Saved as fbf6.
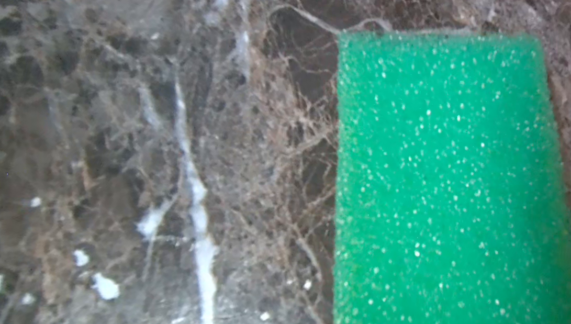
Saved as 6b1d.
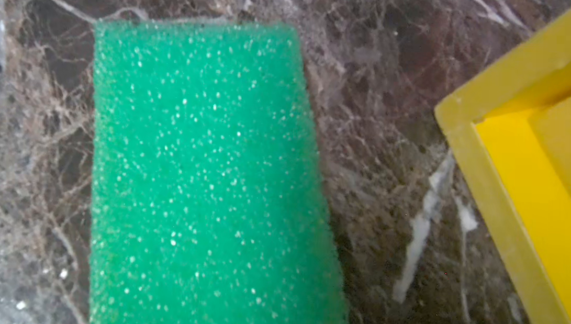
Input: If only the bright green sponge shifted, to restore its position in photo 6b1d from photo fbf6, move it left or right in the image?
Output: Left.
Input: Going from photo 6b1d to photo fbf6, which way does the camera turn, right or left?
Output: Left.
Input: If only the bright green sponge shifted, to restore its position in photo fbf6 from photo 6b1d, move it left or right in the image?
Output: Right.
